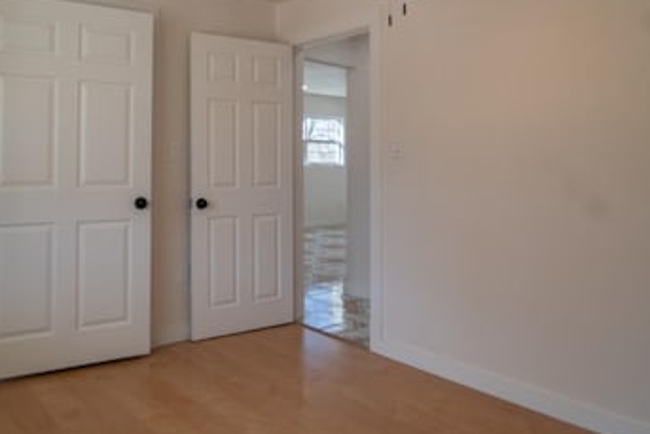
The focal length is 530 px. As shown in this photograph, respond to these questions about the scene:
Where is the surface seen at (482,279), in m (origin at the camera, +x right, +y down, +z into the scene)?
(0.84, 0.32, 3.00)

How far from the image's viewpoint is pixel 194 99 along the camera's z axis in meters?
3.56

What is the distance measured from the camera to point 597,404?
2626mm

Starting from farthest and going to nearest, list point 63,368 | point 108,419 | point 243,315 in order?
point 243,315 → point 63,368 → point 108,419

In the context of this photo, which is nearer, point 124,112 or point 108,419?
point 108,419

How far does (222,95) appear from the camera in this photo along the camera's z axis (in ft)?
12.0

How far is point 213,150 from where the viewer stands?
3.67 m

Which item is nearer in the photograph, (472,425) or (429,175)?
(472,425)

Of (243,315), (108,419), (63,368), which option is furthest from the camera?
(243,315)

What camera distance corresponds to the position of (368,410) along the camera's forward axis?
2.78 metres

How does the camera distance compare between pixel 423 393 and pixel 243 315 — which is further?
pixel 243 315

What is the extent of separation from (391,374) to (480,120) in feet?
5.03

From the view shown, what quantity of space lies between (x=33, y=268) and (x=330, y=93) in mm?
7321

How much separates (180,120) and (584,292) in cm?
262

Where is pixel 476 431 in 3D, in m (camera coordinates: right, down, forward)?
(0.68, 0.95, 2.61)

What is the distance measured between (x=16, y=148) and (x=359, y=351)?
94.5 inches

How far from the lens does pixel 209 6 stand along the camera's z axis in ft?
12.0

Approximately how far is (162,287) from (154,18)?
5.89 feet

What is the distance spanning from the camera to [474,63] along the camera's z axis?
2.91 m

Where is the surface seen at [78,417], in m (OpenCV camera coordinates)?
(-1.17, 0.94, 2.61)

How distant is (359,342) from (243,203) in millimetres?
1237

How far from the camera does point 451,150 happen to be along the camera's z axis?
3058 millimetres

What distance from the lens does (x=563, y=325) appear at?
8.89ft
